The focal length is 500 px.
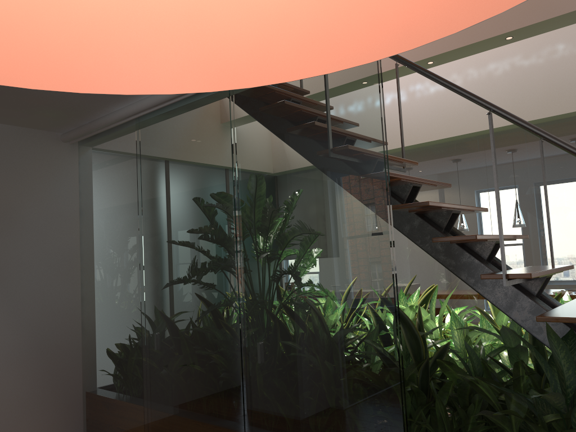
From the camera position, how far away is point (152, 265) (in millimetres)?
3154

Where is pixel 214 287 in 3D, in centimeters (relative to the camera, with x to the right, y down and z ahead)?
(-41, 40, 277)

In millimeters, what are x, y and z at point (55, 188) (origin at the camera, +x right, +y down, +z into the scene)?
(-1744, -209, 3750)

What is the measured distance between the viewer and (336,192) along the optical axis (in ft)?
7.39

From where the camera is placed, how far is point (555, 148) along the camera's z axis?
3918 mm

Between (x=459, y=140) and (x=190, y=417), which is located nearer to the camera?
(x=190, y=417)

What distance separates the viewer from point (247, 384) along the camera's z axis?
101 inches

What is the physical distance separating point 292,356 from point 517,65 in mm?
3052

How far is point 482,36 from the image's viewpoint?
3404mm

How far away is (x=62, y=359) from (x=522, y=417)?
3.13 meters

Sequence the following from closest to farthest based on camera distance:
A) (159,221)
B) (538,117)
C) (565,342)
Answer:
(565,342), (159,221), (538,117)

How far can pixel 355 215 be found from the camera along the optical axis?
2181mm

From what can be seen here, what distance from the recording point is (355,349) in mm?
2163

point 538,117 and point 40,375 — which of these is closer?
point 40,375

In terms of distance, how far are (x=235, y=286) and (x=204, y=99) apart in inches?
42.9

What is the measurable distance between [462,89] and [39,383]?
11.0ft

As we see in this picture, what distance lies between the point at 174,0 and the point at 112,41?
4 cm

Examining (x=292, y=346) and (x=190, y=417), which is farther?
(x=190, y=417)

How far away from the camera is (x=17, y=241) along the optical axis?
138 inches

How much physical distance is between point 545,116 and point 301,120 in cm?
241

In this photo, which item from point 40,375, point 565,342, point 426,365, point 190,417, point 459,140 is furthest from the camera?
point 459,140

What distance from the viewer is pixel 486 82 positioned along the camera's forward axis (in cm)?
414

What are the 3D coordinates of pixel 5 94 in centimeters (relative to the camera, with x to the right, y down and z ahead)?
(-166, -71, 294)
